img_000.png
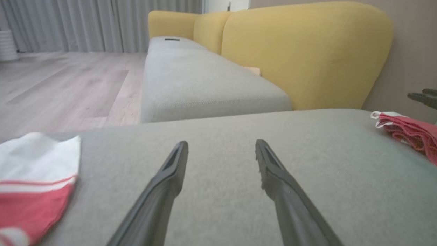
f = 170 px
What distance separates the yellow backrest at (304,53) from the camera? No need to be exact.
67 cm
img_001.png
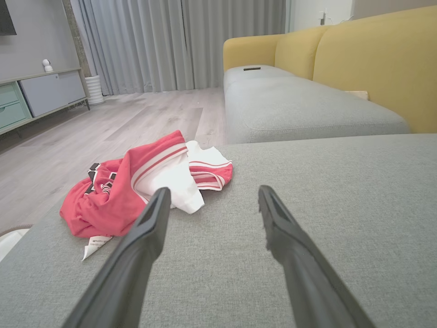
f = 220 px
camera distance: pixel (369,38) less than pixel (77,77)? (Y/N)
Y
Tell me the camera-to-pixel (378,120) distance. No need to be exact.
72 cm
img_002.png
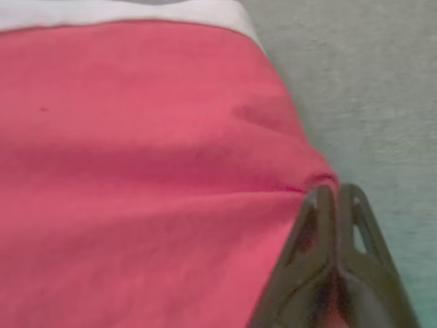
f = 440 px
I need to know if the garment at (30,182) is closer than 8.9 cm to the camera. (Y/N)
N
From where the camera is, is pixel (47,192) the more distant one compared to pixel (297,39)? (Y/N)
N
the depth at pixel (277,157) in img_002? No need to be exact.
14 cm
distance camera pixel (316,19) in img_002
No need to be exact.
18 cm
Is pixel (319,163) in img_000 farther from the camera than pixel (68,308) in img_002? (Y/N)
Y
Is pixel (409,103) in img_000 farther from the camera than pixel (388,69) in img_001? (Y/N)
N
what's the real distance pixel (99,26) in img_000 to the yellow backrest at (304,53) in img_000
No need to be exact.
360 cm
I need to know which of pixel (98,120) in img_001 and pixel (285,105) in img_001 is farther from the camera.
Pixel (98,120) in img_001
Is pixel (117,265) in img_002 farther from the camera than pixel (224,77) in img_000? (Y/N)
N
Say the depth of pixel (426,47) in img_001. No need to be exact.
71 cm
